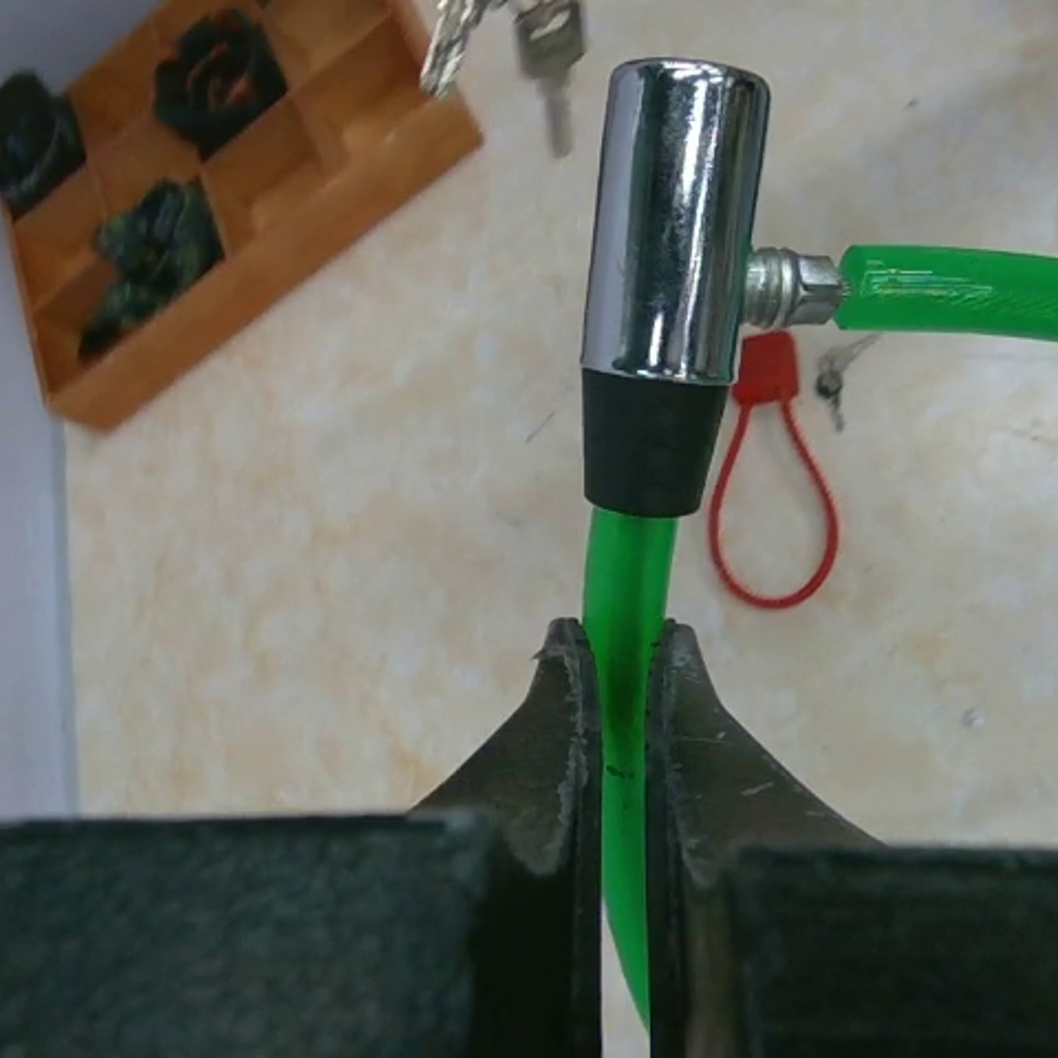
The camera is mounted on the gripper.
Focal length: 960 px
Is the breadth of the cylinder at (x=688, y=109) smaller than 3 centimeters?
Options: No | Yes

Yes

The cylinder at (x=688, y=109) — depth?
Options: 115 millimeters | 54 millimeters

115 millimeters

